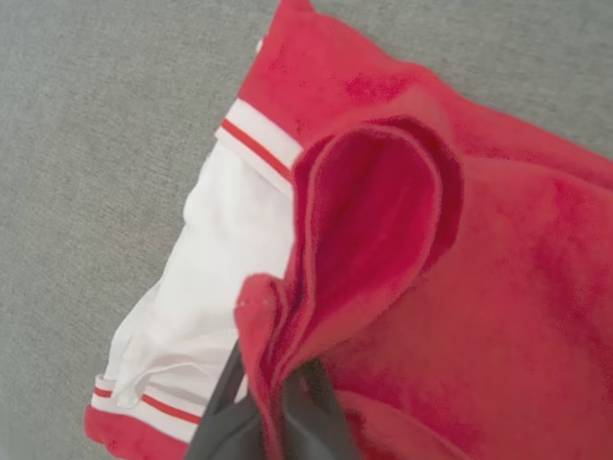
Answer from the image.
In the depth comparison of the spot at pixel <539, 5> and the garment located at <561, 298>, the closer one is the garment located at <561, 298>.
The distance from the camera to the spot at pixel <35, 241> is 0.25 meters.
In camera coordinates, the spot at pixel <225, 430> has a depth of 0.07 meters.
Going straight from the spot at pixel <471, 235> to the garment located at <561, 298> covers 0.03 meters.
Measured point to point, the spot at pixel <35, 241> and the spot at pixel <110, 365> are 0.10 meters apart.
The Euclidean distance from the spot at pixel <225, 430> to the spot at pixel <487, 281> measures 0.10 meters.
